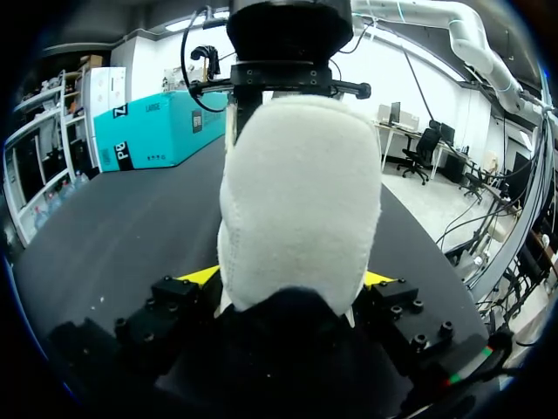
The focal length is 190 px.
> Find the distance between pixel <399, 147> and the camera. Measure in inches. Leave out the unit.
113.2
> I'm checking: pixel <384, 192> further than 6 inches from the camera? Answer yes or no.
Yes
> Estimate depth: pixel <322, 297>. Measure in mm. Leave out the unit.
60
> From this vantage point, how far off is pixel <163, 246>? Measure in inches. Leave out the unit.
5.8
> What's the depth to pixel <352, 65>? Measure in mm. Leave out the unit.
2268
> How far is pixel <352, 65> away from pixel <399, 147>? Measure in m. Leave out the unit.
1.744
